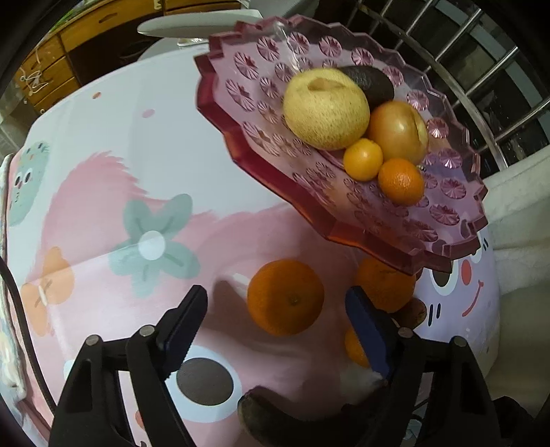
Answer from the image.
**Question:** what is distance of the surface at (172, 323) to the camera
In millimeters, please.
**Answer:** 78 millimeters

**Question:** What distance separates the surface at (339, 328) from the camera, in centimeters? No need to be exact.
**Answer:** 14 centimeters

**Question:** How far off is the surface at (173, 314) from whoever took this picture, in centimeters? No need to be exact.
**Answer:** 8 centimeters

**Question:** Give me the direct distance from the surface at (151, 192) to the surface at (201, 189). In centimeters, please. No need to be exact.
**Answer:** 4 centimeters

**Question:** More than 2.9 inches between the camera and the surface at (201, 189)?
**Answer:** Yes

